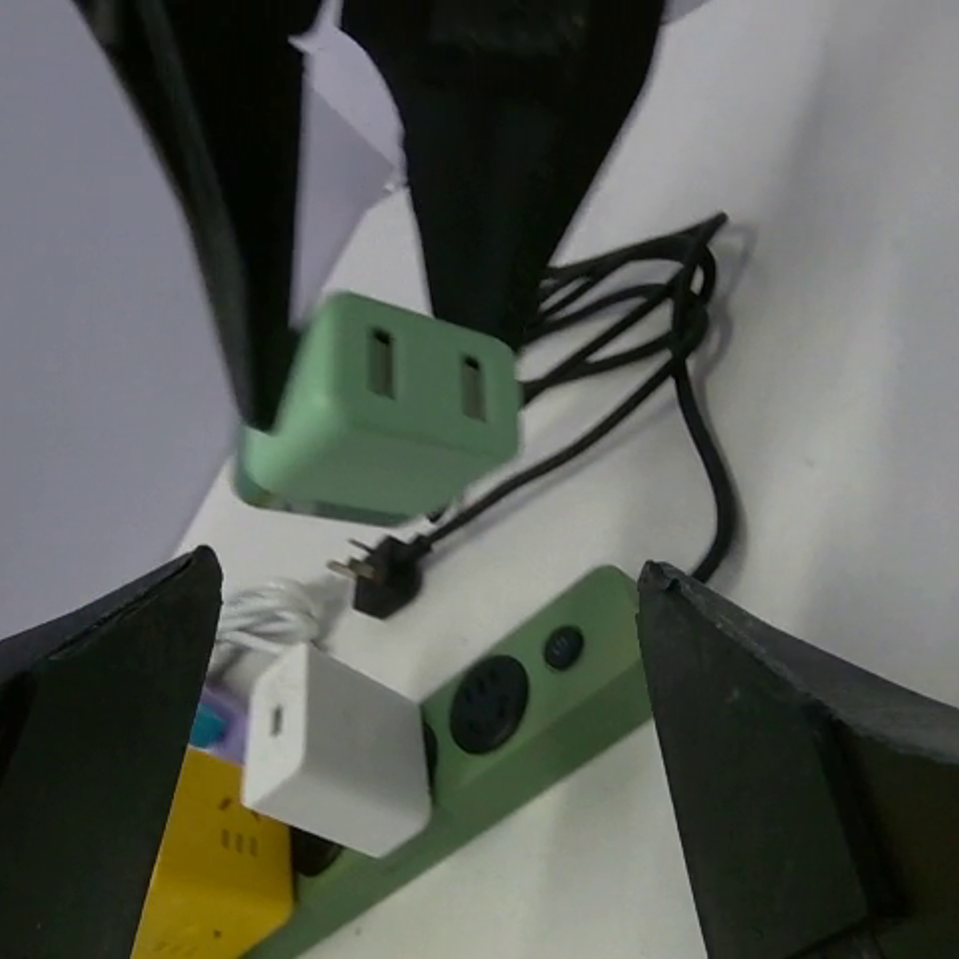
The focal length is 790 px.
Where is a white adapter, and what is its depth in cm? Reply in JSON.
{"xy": [334, 754], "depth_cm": 24.9}
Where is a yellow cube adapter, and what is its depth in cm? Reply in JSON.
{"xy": [218, 894], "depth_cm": 27.3}
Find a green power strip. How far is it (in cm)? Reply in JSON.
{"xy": [574, 650], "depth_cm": 26.4}
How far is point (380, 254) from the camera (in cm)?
73.7
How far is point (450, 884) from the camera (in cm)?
28.6
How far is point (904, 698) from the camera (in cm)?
8.4
